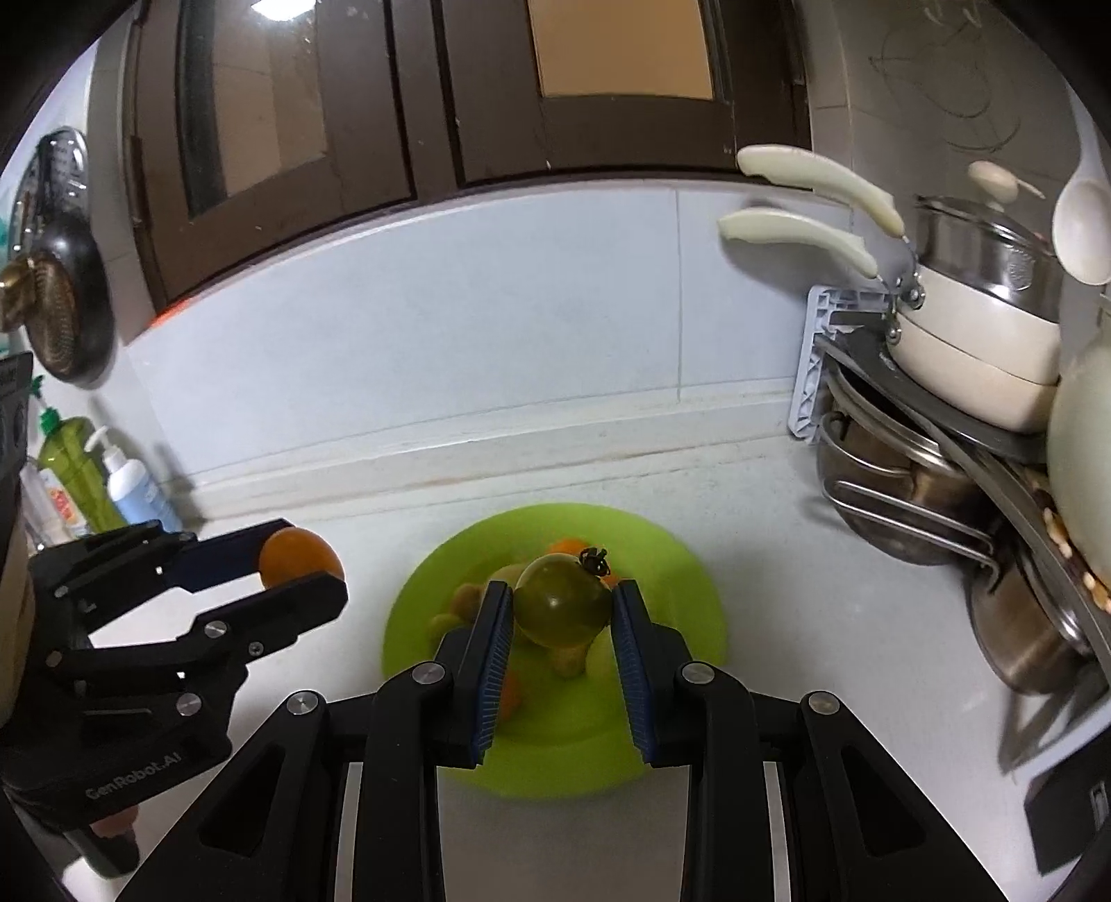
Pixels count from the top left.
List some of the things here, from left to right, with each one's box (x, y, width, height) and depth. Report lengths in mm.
green plate: [382, 504, 344, 295], 208 mm
stainless steel pot: [818, 359, 178, 213], 240 mm

